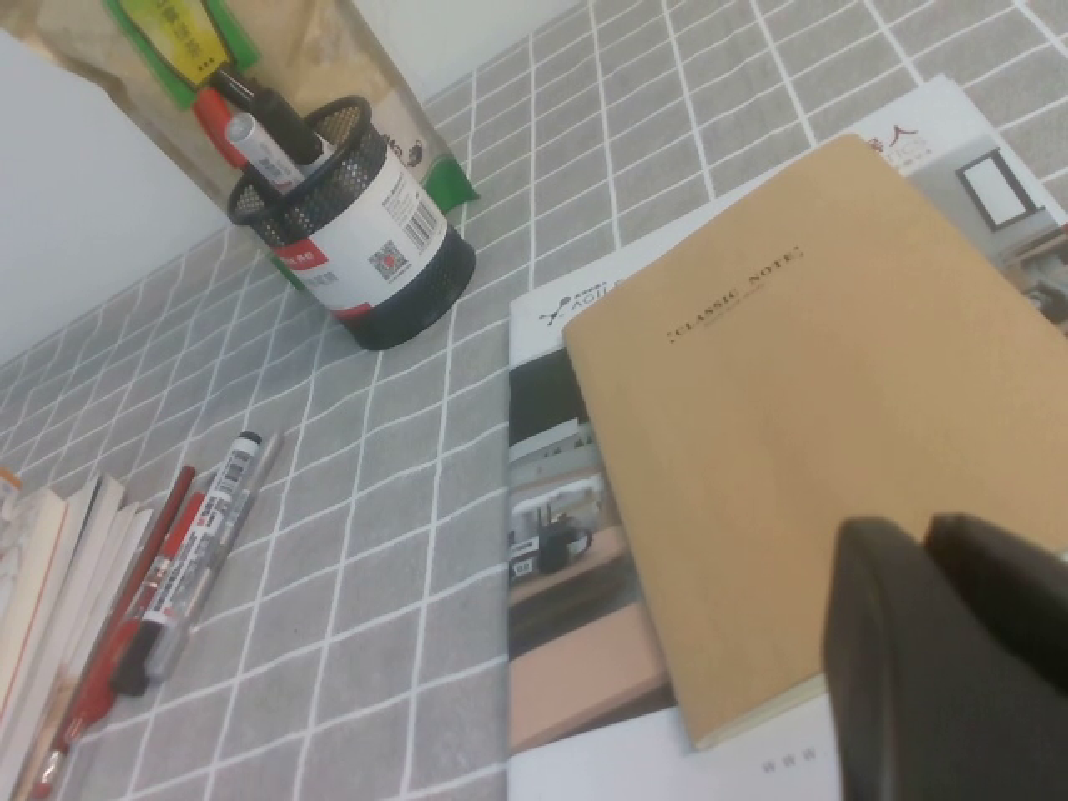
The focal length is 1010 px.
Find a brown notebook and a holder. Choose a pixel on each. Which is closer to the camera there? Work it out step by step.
Brown notebook: at (785, 384), depth: about 33.5 cm
Holder: at (361, 234), depth: about 47.9 cm
Comparison: 33.5 < 47.9
Closer to the camera: brown notebook
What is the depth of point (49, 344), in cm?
85.3
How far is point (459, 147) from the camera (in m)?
0.651
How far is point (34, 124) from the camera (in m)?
0.734
